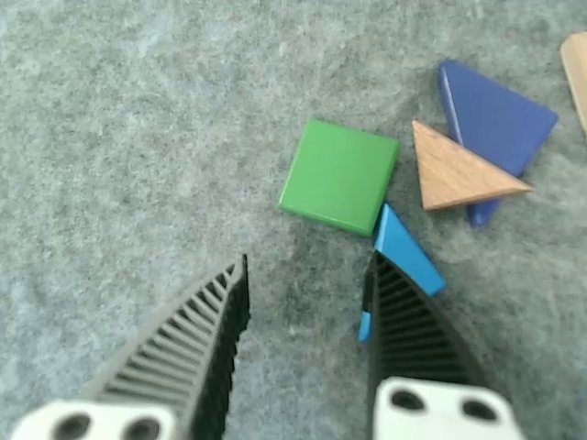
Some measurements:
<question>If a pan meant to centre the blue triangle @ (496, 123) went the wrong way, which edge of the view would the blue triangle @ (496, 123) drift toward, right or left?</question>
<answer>Right.</answer>
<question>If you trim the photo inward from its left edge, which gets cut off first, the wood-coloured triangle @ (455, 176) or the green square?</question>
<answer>The green square.</answer>
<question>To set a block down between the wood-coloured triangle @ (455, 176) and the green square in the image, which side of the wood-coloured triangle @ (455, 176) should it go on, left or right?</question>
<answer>Left.</answer>
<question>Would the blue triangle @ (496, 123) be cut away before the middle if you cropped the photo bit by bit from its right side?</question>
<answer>Yes.</answer>
